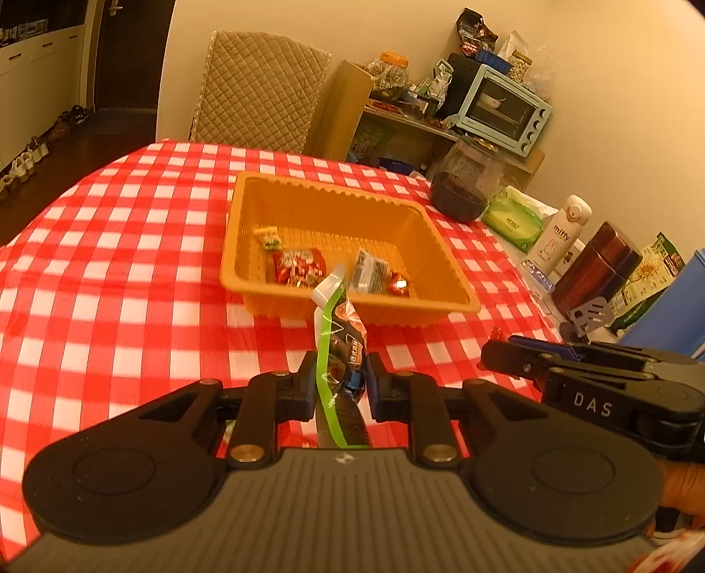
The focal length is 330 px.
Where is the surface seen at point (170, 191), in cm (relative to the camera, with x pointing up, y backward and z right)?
(12.7, -42.1, -25.2)

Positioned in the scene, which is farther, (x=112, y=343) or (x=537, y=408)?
(x=112, y=343)

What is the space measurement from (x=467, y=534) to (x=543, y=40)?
6.120 feet

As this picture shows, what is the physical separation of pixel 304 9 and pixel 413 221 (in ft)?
3.650

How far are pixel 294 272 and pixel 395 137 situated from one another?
131.4cm

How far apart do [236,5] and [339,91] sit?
1.870 feet

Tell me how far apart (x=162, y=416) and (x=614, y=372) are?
0.186 meters

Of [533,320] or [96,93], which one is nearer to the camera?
[533,320]

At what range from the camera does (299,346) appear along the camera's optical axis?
316 mm

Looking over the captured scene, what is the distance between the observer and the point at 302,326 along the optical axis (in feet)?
1.097

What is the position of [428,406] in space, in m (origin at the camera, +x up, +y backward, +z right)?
(-0.034, -0.081, 0.023)

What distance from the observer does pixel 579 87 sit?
96.4 cm

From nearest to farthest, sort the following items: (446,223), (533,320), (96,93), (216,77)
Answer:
(533,320) < (446,223) < (216,77) < (96,93)

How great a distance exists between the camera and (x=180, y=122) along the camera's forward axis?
117.2 cm

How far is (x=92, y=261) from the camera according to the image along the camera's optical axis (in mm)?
291

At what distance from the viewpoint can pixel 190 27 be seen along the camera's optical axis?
35.27 inches

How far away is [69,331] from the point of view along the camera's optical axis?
0.229 meters

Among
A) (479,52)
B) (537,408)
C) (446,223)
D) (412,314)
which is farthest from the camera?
(479,52)

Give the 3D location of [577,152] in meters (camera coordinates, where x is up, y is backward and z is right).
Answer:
(0.526, -1.042, 0.977)

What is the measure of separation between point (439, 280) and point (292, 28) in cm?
120.0

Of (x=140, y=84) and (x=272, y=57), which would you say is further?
(x=140, y=84)

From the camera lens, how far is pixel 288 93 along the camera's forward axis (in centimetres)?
102.1

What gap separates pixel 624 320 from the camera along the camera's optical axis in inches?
21.34
